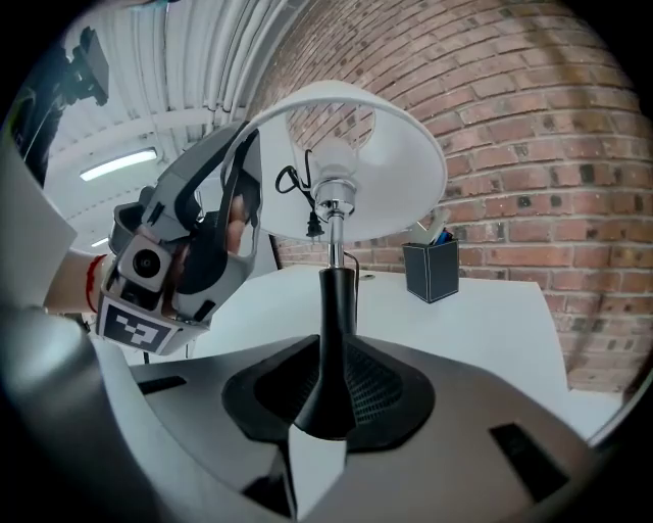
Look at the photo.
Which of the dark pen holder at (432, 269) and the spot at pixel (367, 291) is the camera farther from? The spot at pixel (367, 291)
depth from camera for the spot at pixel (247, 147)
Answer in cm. 9.0 cm
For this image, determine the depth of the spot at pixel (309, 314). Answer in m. 0.369 m
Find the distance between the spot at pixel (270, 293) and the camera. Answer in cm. 59.2 cm
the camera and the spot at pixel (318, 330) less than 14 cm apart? No
